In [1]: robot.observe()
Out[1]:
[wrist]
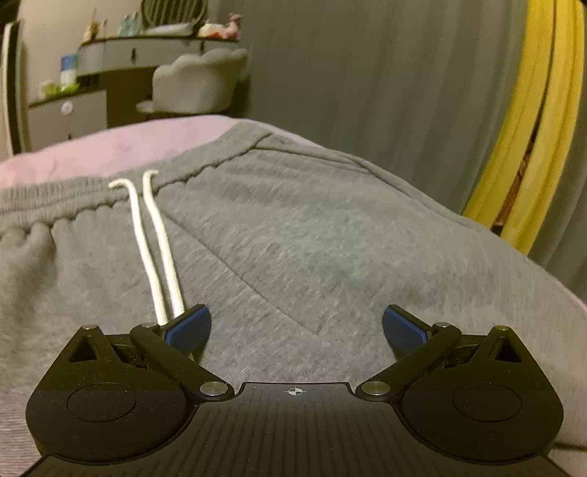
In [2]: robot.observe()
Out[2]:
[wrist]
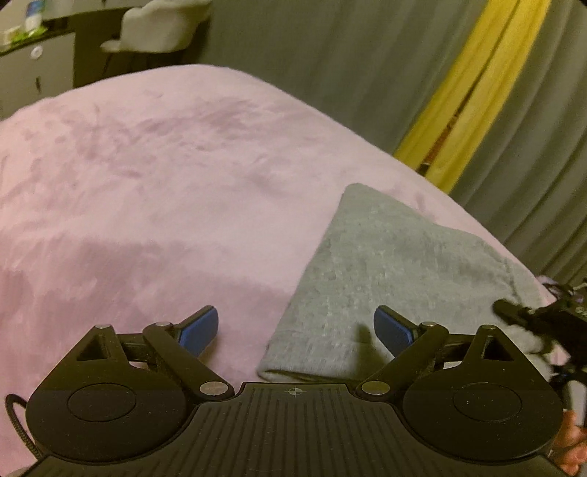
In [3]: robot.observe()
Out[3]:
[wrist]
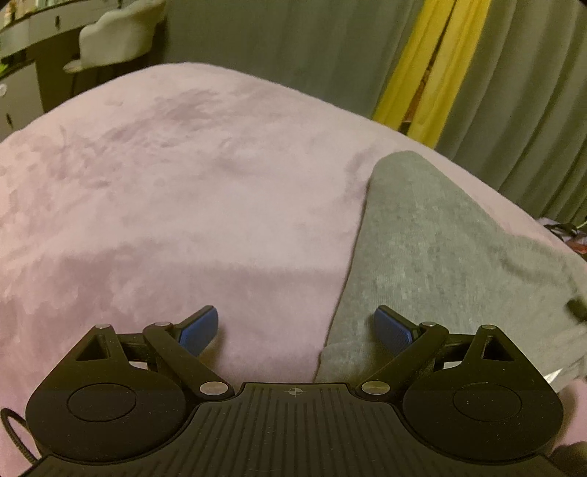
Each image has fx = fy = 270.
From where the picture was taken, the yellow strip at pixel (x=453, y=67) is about 77.8 centimeters away.
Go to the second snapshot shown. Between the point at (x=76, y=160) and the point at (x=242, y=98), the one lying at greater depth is the point at (x=242, y=98).
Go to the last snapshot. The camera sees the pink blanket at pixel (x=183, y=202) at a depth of 25.6 centimeters.
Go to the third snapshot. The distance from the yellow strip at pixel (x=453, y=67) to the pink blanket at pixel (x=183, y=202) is 111.4 centimeters.
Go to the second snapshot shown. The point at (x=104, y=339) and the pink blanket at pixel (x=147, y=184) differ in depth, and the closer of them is the point at (x=104, y=339).
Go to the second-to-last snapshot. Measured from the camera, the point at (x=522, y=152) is 82.9 centimeters away.
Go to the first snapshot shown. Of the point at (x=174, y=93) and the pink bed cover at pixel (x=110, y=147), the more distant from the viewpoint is the point at (x=174, y=93).
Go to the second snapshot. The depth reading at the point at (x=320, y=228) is 30.0 centimeters.
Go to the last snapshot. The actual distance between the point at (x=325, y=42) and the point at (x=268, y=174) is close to 100.1 centimeters.
